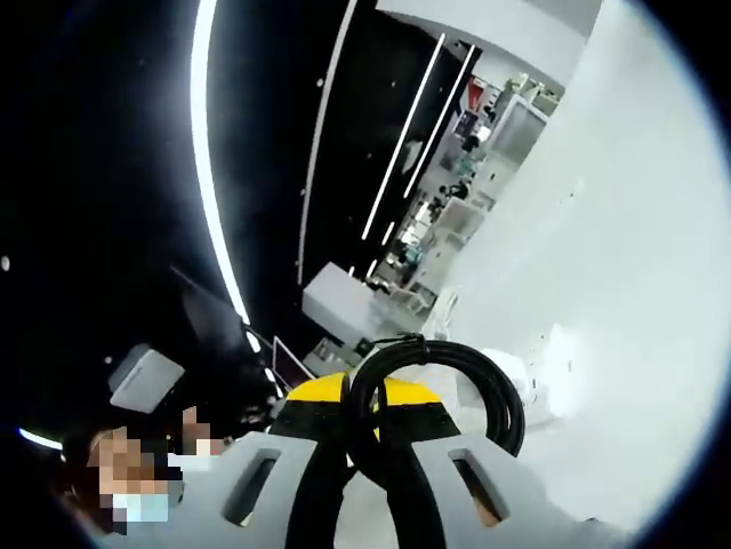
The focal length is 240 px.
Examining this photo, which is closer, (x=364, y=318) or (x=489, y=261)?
(x=489, y=261)

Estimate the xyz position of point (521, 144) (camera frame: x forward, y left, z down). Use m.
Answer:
(1.056, -0.917, -0.765)

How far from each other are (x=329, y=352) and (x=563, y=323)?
562.9 cm

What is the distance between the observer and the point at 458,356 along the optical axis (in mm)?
105

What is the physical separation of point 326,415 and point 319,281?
514.7cm

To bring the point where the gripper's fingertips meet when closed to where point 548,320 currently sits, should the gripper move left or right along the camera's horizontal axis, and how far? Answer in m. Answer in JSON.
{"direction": "right", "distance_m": 0.206}

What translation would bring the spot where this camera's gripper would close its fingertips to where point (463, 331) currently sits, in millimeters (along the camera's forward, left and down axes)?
(354, -198, 64)

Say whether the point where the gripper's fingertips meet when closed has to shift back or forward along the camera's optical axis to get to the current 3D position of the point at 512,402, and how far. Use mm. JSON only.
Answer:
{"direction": "back", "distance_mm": 40}

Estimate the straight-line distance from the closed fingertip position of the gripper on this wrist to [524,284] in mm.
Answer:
317

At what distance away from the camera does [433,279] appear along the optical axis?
3.002 metres

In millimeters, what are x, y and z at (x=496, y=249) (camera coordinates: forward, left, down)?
(567, -342, -66)

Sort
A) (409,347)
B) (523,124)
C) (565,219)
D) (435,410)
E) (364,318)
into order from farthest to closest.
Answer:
(364,318)
(523,124)
(565,219)
(409,347)
(435,410)

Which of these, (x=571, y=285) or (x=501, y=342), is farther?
(x=501, y=342)

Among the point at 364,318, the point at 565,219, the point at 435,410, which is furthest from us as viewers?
the point at 364,318

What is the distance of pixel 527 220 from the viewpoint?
17.29 inches

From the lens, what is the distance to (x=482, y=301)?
1.547 feet

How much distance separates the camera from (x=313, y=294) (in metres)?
4.984

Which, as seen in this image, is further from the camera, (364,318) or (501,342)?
(364,318)

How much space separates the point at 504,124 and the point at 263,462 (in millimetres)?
1587

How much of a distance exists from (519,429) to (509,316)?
295 millimetres

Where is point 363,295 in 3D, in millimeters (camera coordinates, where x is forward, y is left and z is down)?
(5024, 25, 422)

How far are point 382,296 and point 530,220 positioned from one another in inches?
142.86

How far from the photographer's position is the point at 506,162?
118.1cm

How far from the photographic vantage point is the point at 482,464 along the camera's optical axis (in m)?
0.045

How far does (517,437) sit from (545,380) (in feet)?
0.493

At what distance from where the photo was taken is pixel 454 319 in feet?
1.926

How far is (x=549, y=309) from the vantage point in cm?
23.3
